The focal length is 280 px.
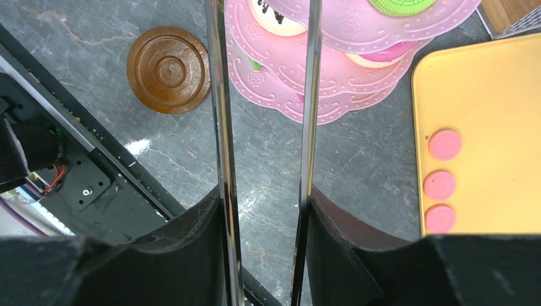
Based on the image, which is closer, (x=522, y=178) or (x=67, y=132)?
(x=67, y=132)

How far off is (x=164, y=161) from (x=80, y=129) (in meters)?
0.12

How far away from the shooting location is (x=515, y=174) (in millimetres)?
397

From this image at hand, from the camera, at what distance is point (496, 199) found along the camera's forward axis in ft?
1.32

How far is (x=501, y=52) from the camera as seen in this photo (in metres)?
0.36

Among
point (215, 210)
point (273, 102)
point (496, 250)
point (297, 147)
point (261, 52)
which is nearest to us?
point (496, 250)

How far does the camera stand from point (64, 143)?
0.37 metres

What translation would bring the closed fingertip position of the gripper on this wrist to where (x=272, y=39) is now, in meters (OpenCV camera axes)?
(0.005, -0.124, 0.105)

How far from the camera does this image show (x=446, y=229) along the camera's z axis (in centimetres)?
40.5

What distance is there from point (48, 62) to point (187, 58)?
185mm

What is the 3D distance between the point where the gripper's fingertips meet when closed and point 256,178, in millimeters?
244

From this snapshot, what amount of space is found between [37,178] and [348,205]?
1.458 feet

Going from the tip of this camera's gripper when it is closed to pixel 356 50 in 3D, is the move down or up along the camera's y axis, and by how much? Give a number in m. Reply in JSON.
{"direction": "up", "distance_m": 0.079}

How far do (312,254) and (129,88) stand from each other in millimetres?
353

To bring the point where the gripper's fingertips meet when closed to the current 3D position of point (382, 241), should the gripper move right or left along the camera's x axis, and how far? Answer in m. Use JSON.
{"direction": "right", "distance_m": 0.031}

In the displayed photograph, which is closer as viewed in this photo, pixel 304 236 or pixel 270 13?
pixel 304 236

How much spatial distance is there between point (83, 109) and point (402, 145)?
44.4 centimetres

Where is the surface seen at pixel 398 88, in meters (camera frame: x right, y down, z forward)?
(0.176, -0.089, 0.373)

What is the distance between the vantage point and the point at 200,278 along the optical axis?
7.5 centimetres

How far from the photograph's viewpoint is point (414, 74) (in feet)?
1.18

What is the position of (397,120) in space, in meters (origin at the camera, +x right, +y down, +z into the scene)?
(0.178, -0.046, 0.382)

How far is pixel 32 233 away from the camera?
1.292ft

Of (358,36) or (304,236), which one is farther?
(358,36)

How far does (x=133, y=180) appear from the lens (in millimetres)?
394

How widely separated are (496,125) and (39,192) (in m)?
0.65

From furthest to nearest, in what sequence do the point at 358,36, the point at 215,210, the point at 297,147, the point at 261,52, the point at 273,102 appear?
the point at 297,147 → the point at 273,102 → the point at 261,52 → the point at 358,36 → the point at 215,210

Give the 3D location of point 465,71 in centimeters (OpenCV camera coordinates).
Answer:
(26.4, -11.1, 36.7)
